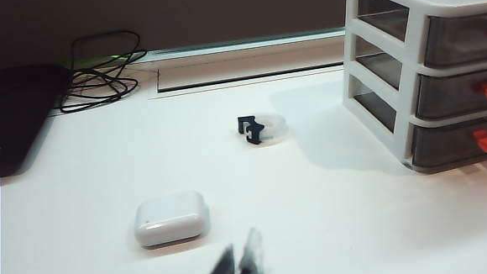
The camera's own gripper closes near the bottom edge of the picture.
<question>What's the horizontal offset of the small white case at (171, 217) from the tool tip in this view?</question>
<answer>Left by 7.5 centimeters</answer>
<question>How much reach is still needed along the approach axis to get level with the small white case at (171, 217)?</question>
<answer>15.9 centimeters</answer>
